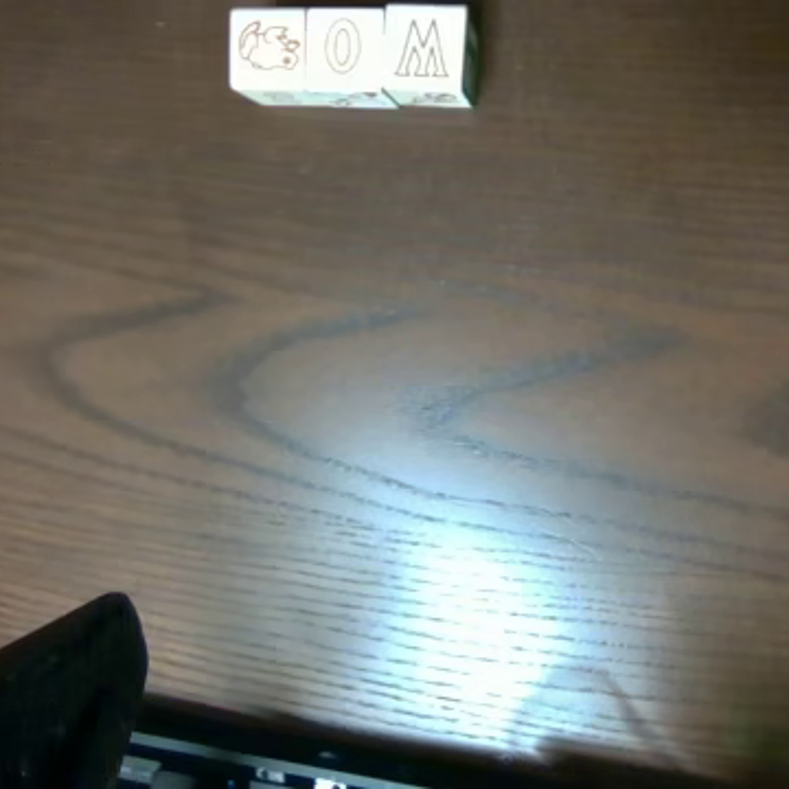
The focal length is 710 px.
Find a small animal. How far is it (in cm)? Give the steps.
Location: (264, 44)
Opposite edges: (239, 46), (301, 46)
Size in the image = 301 - 239 = 62 px
Physical size ~ 2.4 cm
Distance = focal length * physical size / size in the image = 710 * 2.4 / 62 = 27.5 cm
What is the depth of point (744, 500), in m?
0.293
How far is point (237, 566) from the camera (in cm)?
33.1
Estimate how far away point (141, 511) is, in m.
0.335
